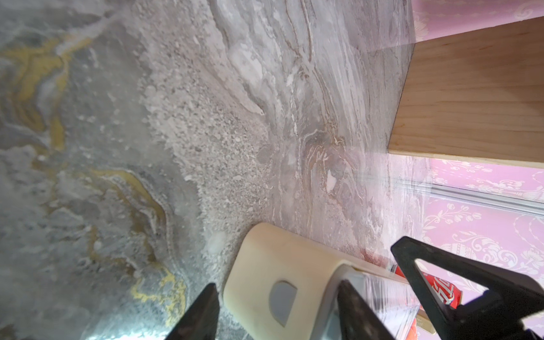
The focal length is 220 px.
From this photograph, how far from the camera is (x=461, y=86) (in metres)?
0.30

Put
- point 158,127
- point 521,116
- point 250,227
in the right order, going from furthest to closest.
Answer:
point 521,116 → point 250,227 → point 158,127

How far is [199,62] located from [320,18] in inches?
4.40

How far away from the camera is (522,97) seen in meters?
0.25

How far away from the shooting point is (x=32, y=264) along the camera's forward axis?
0.07m

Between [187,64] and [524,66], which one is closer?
[187,64]

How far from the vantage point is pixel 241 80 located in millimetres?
119

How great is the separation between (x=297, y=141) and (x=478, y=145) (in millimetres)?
258

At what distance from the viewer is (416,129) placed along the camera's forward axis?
0.31 metres

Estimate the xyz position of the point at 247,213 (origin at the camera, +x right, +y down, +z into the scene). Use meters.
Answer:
(-0.015, 0.025, 0.134)

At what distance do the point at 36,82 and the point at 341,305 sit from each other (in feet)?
0.41

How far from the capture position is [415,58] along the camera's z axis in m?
0.36

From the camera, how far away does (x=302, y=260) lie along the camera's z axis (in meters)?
0.10

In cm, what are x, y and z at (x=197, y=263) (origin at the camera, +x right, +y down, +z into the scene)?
(-3.8, 4.5, 11.4)

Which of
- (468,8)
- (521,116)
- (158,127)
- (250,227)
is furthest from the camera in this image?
(468,8)

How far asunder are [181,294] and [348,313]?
0.08m

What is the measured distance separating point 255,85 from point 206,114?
0.04 metres

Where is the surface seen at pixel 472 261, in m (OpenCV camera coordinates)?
(0.129, 0.055, 0.136)

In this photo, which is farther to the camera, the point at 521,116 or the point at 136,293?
the point at 521,116

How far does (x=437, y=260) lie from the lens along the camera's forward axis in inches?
5.40

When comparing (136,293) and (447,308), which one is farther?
(447,308)

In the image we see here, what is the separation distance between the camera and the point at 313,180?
186 millimetres

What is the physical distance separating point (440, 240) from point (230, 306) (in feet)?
3.02
